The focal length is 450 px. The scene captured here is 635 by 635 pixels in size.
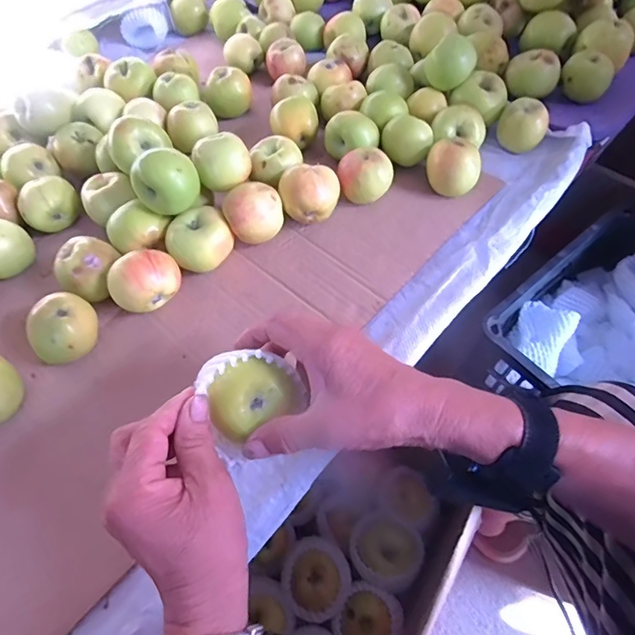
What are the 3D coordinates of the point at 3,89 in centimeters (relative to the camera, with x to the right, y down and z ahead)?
(-45.3, -33.0, 65.3)

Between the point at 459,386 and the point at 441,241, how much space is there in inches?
9.26

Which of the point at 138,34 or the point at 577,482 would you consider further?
the point at 138,34

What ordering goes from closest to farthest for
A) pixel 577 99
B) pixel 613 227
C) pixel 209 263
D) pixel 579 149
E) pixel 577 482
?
pixel 577 482
pixel 209 263
pixel 579 149
pixel 577 99
pixel 613 227

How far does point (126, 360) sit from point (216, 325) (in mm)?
93

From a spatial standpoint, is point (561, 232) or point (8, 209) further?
point (561, 232)

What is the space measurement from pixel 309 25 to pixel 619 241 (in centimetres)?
57.0

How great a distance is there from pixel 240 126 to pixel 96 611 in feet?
1.867

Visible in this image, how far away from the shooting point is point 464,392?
0.966 feet

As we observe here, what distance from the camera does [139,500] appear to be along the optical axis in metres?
0.251

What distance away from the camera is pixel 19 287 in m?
0.495

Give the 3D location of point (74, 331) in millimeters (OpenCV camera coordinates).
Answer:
(-223, 12, 416)

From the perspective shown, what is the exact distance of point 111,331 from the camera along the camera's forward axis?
45.9 cm

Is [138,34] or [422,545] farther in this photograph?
[138,34]

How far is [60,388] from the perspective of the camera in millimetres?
437

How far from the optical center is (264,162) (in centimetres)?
49.9

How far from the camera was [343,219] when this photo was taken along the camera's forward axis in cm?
51.4

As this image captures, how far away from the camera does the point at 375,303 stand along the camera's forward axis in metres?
0.458

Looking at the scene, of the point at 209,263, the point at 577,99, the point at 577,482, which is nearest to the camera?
the point at 577,482

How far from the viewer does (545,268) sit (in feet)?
2.012

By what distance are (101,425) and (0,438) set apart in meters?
0.091

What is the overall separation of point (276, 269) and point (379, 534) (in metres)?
0.354

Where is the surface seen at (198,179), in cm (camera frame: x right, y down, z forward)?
(-12.1, -14.0, 45.9)
